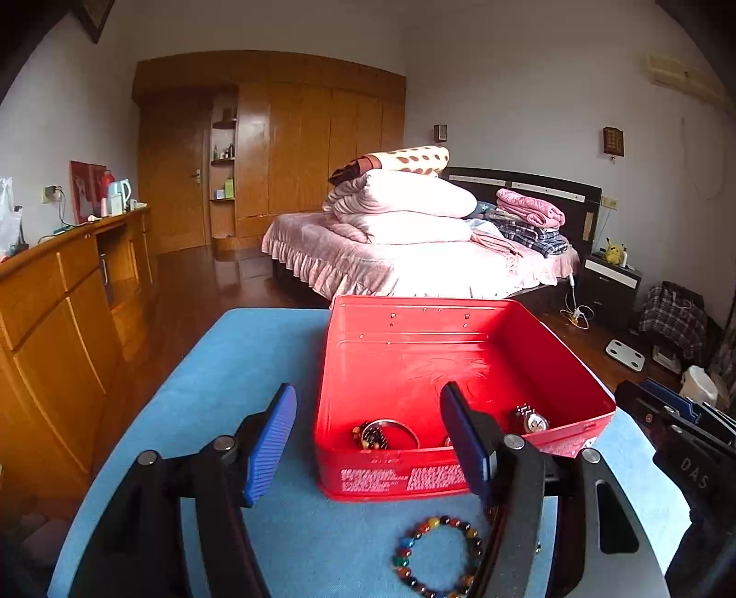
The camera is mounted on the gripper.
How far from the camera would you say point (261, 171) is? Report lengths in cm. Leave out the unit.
282.1
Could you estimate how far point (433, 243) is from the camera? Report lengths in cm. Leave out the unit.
127.8
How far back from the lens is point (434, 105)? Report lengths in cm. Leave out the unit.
285.6
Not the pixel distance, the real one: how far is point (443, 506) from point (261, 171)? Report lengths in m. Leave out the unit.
3.448
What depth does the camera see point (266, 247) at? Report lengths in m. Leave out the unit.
2.294
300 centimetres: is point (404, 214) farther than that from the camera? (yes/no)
no
